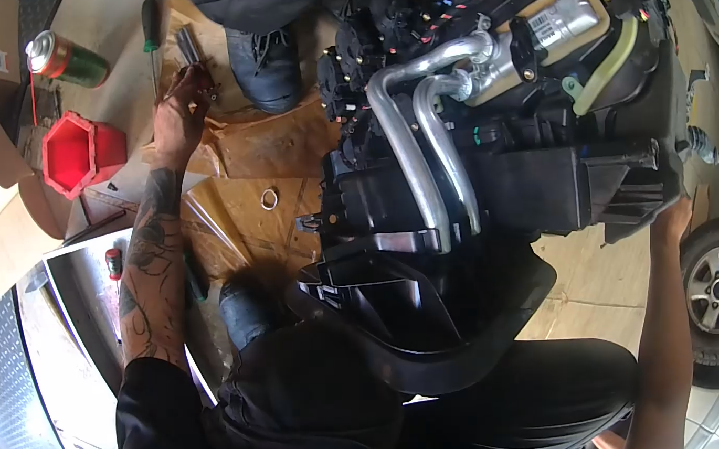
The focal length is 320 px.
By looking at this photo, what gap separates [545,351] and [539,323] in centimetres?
59.7

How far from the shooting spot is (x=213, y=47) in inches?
18.39

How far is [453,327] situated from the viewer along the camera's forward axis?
18.1cm

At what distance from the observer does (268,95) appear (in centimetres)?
46.8

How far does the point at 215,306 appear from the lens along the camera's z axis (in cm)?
57.1

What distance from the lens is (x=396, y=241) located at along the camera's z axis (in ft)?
0.753

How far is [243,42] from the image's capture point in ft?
1.373

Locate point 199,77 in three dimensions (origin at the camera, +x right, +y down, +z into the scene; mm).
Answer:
(-275, -244, 458)

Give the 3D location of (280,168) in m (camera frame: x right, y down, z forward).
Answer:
(-0.139, -0.098, 0.551)

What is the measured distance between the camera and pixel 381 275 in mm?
220

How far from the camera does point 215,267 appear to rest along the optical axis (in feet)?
1.833

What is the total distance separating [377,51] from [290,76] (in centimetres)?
23.8

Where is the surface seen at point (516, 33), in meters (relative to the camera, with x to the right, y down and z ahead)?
(0.120, -0.148, 0.196)

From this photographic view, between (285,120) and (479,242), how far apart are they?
41.2cm

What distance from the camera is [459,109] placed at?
0.920 feet
